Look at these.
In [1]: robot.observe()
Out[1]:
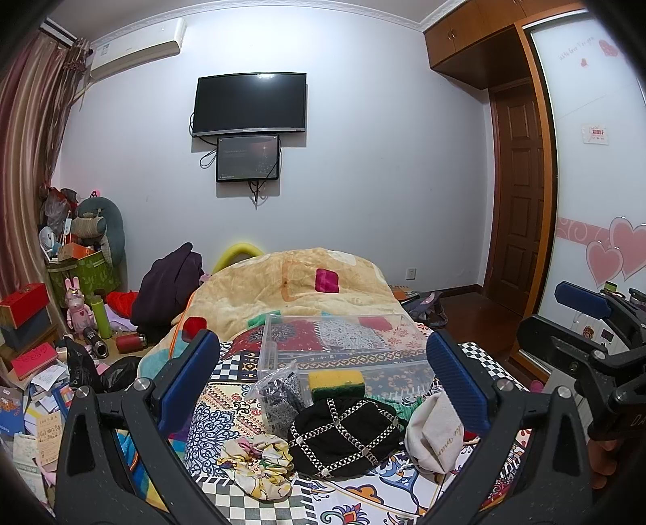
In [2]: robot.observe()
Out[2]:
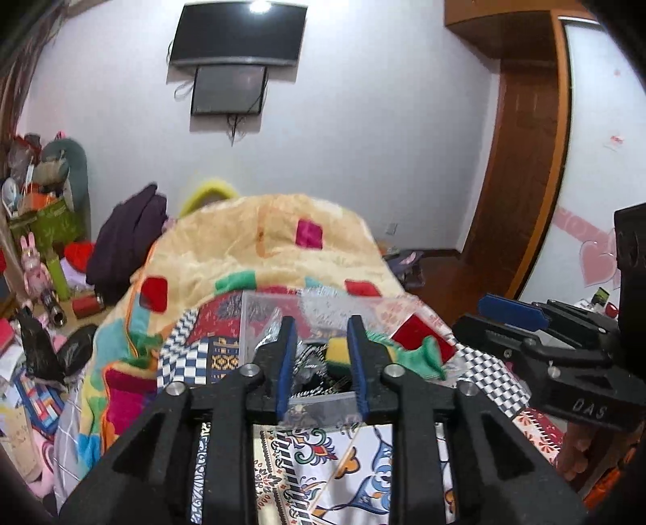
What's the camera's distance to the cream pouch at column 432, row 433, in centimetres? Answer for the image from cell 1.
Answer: ~18.9 cm.
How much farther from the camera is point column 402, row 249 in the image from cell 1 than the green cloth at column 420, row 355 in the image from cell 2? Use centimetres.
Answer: 160.1 cm.
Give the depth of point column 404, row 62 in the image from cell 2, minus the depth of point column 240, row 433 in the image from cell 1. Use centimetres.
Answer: 96.7 cm.
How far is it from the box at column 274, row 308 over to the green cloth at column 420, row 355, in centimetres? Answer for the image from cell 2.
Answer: ~19.3 cm.
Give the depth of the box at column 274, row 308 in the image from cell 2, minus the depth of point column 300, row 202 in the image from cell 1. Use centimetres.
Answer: -125.5 cm.
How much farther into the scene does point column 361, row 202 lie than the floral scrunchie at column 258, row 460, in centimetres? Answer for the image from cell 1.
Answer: ~146.7 cm.
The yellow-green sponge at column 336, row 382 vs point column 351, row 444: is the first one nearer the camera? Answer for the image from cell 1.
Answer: No.
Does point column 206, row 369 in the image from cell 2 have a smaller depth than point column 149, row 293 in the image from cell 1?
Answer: Yes.
